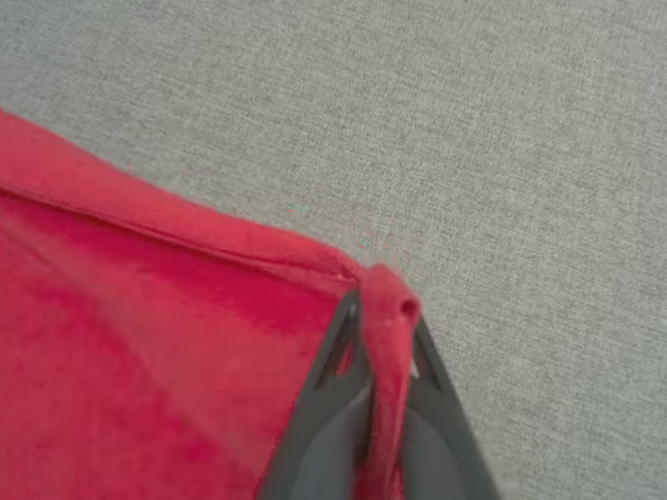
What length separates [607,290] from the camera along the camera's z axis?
0.162 m

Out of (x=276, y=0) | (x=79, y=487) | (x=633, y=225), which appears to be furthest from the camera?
(x=276, y=0)

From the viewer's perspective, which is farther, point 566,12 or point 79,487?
point 566,12

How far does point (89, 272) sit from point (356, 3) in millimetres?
128

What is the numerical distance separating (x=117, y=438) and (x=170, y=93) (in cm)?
10.7

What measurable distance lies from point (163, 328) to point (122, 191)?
0.145ft

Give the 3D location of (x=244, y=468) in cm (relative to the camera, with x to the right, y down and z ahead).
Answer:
(-2.4, 5.8, 14.5)

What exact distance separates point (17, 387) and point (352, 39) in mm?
150

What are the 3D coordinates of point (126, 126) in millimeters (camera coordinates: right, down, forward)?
(-66, -39, 177)

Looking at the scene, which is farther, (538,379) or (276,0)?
(276,0)

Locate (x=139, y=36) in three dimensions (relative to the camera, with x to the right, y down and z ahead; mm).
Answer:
(-66, -73, 188)

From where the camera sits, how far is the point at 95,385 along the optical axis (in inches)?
5.97

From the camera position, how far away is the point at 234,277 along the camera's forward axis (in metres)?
0.162

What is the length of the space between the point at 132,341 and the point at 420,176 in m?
0.099

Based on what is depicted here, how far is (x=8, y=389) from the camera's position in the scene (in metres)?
0.151

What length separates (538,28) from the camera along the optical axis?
0.637ft

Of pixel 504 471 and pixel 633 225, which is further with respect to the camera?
pixel 633 225

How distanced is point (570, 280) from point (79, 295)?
14.5 centimetres

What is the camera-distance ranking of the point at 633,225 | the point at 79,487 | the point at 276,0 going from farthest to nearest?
the point at 276,0 > the point at 633,225 > the point at 79,487

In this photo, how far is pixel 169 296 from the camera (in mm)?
160

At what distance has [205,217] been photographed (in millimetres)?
166

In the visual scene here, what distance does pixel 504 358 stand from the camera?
0.157 m

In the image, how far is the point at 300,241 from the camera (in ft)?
0.540
